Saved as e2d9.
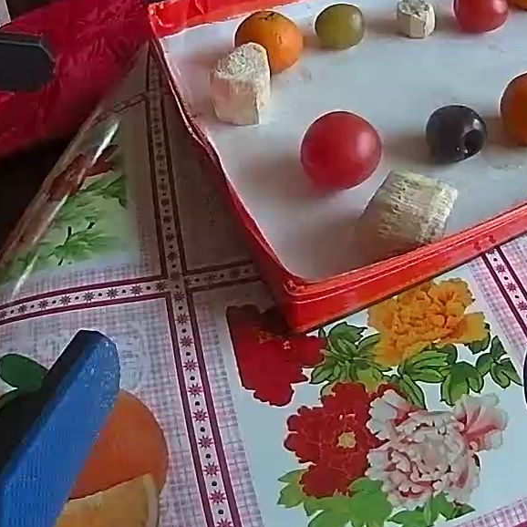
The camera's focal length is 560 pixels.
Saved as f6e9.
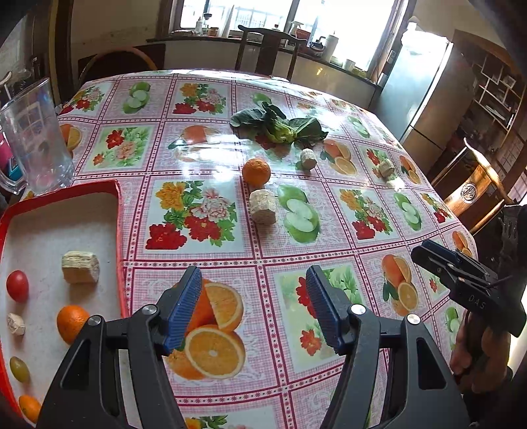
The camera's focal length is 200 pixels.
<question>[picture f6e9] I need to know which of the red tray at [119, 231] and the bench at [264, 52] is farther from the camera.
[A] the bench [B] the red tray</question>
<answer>A</answer>
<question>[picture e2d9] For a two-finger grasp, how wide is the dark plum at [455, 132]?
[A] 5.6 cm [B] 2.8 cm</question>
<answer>B</answer>
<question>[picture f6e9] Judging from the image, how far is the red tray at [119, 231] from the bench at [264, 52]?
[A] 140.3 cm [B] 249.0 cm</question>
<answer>A</answer>
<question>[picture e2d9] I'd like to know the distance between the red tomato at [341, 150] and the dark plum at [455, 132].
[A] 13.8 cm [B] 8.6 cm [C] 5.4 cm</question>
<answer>C</answer>
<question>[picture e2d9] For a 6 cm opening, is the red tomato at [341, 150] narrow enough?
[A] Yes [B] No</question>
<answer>A</answer>
